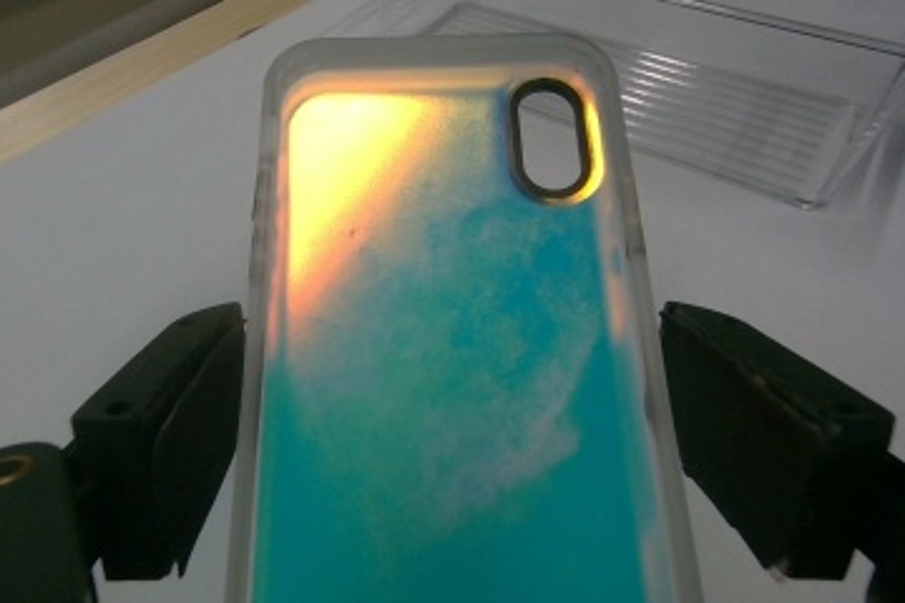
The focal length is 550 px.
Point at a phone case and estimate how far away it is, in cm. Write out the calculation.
Position in the image: (458, 471)
Edge pixels: (250, 319), (652, 319)
Span in the image = 652 - 250 = 402 px
True span ≈ 6.5 cm
Distance = focal length × true span / span in the image = 550 × 6.5 / 402 = 8.9 cm
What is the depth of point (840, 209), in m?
0.240
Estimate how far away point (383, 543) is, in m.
0.080
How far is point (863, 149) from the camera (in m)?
0.263
